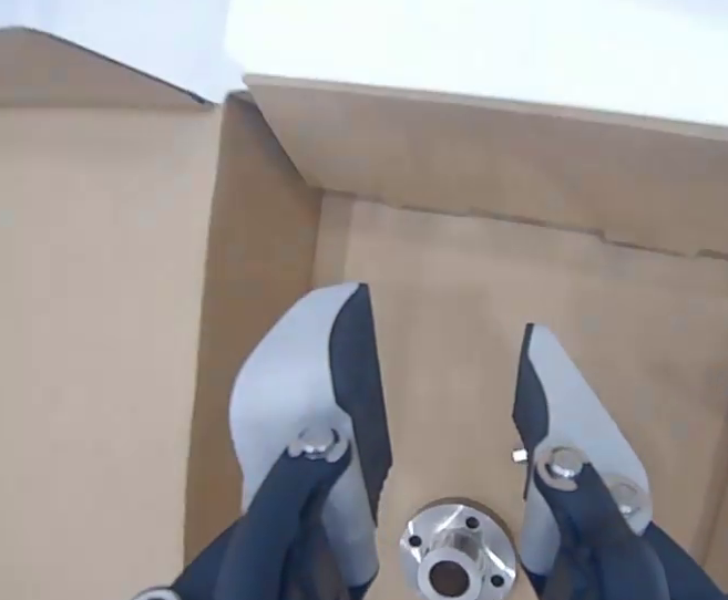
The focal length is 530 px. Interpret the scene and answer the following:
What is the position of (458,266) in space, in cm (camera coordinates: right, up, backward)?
(4.1, 1.5, -23.1)

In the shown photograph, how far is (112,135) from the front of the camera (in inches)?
8.58

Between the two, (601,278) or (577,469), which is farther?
(601,278)

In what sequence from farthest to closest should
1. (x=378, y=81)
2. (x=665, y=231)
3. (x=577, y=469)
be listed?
(x=378, y=81), (x=665, y=231), (x=577, y=469)

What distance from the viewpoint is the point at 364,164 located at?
205mm

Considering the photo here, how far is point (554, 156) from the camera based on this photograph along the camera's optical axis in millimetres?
160

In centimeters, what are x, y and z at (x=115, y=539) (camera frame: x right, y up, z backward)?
(-10.6, -10.2, -22.4)

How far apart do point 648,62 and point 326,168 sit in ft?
0.44

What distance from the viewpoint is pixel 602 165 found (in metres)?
0.16

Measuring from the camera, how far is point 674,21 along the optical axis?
7.93 inches

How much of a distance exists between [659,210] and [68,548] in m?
0.28

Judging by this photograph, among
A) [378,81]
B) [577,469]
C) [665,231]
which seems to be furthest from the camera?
[378,81]

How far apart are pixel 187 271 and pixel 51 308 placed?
83 mm

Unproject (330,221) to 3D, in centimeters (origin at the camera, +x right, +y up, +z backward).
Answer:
(-1.5, 3.5, -24.7)

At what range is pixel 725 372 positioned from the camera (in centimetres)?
20.0

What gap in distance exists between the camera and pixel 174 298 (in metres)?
0.20

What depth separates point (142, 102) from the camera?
204mm

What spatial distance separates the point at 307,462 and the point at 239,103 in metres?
0.15

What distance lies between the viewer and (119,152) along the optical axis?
0.709ft

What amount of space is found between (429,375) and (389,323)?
0.097 ft

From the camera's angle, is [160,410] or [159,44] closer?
[160,410]

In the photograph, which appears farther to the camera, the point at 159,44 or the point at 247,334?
the point at 159,44

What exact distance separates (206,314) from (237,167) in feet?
0.18
